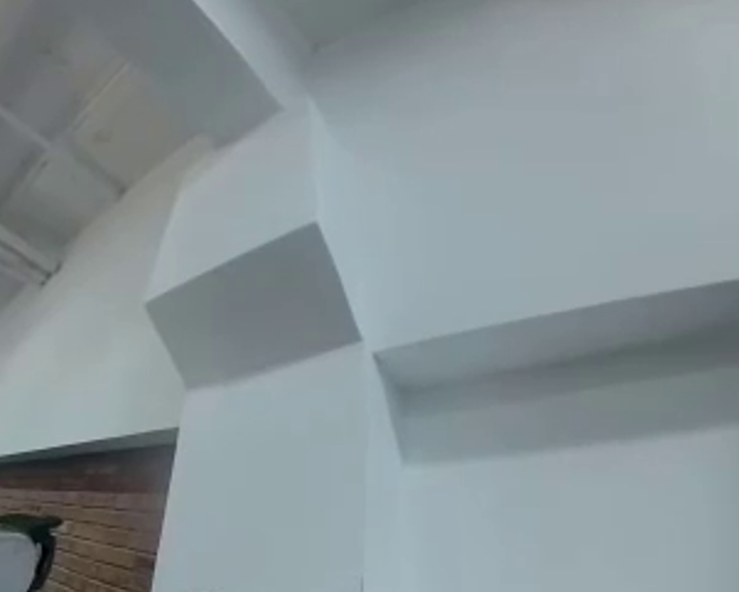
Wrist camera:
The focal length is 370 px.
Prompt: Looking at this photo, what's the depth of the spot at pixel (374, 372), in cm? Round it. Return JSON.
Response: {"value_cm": 62}

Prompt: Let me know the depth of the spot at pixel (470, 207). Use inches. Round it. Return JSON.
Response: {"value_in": 30}

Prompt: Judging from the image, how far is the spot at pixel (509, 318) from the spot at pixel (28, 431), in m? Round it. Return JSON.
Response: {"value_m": 1.73}

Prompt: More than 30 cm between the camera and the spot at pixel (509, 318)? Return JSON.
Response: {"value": true}

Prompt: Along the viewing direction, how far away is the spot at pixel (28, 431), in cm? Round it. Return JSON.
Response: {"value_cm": 103}

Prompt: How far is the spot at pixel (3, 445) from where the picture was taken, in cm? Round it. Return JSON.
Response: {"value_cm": 106}

